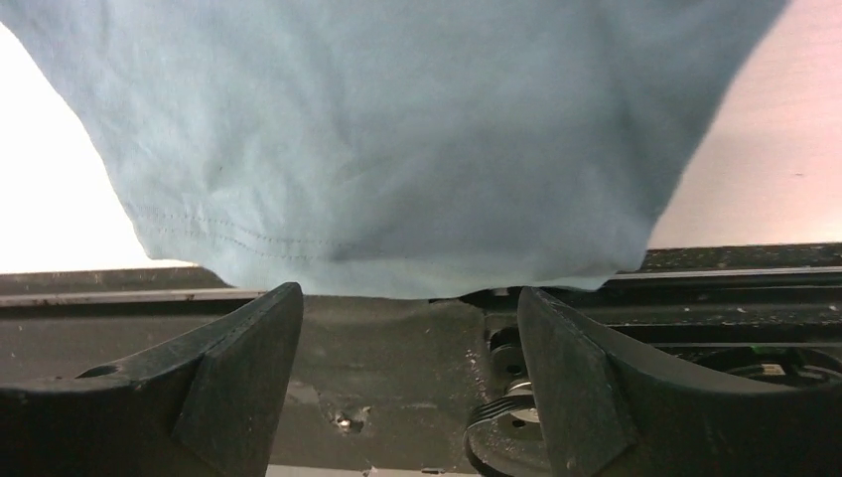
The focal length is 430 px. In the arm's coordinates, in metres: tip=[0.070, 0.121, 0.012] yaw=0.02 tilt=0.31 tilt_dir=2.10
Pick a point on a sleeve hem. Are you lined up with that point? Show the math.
Sleeve hem: at (377, 263)
Where the gripper would land: (414, 270)
Error right in the image: about -0.014 m
Error up in the image: about 0.001 m
Image right, in the arm's axes = (cos(yaw), sin(yaw)) = (cos(0.02), sin(0.02)) = (1.000, 0.020)
Image up, in the arm's axes = (-sin(yaw), cos(yaw)) = (-0.020, 1.000)
Move = error right * image right + error up * image up = -0.014 * (1.000, 0.020) + 0.001 * (-0.020, 1.000) = (-0.014, 0.001) m
Goal = tip + move = (0.070, 0.121) + (-0.014, 0.001) = (0.056, 0.122) m
Length of the move = sqrt((-0.014)^2 + 0.001^2) = 0.014 m
Lined up (within 0.02 m)? 0.014 < 0.02, so yes
